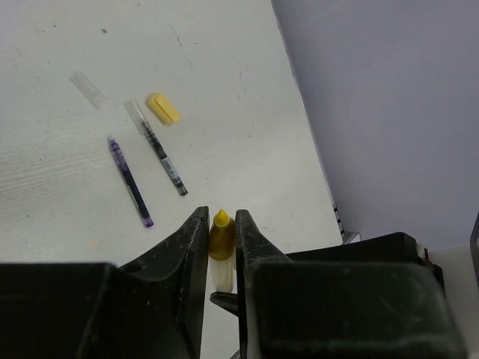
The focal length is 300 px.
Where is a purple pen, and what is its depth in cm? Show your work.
Location: (118, 156)
Opposite edges: (110, 137), (150, 226)
Apparent span = sqrt((150 - 110)**2 + (226 - 137)**2) = 98 px
Actual span ~ 11.8 cm
Distance = focal length * actual span / apparent span = 300 * 11.8 / 98 = 36.1 cm
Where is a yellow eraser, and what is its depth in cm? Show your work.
Location: (157, 101)
Opposite edges: (150, 95), (175, 121)
Apparent span = sqrt((175 - 150)**2 + (121 - 95)**2) = 36 px
Actual span ~ 4.6 cm
Distance = focal length * actual span / apparent span = 300 * 4.6 / 36 = 38.3 cm
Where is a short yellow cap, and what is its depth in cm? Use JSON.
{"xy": [221, 218], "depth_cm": 13.9}
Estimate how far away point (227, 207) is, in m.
0.46
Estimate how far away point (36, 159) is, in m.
0.30
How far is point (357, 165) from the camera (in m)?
0.67
